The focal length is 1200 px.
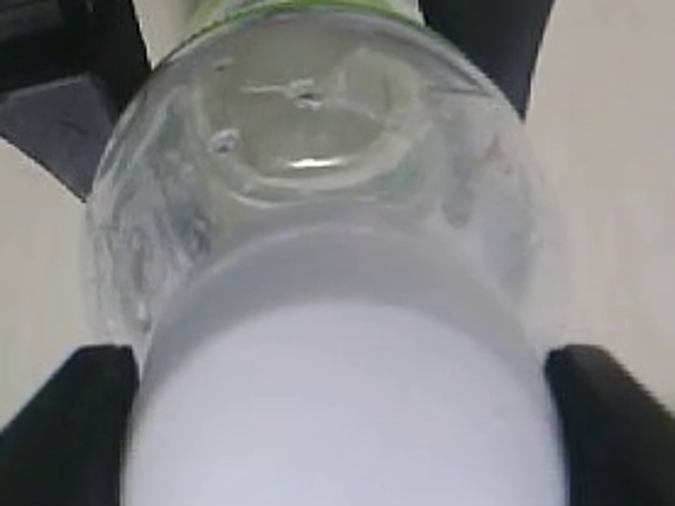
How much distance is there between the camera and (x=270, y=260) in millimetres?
110

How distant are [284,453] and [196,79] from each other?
65mm

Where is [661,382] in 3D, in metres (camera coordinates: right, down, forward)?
(0.092, 0.036, 0.353)

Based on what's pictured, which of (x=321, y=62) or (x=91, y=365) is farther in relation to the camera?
(x=321, y=62)

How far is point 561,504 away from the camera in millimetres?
108

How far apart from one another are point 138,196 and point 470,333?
59 mm

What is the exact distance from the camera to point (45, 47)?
0.676 ft

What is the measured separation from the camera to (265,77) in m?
0.151

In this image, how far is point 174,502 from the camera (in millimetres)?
107

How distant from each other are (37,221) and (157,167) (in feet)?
0.602

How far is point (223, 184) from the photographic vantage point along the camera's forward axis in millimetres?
140

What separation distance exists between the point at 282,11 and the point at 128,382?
0.242ft

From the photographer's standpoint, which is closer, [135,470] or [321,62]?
[135,470]

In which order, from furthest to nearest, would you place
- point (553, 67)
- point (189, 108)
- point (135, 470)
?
point (553, 67) > point (189, 108) > point (135, 470)

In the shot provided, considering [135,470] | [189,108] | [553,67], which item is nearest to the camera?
[135,470]

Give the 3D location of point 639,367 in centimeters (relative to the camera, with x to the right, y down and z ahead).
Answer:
(8.6, 3.2, 35.2)

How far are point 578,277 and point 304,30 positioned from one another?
0.206m

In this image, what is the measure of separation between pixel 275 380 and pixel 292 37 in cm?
6.6

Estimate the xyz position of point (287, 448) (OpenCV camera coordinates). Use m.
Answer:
(-0.004, 0.016, 0.106)

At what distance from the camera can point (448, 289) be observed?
10.9 centimetres

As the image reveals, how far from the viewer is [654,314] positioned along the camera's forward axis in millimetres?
351

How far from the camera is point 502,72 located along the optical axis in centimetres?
20.8
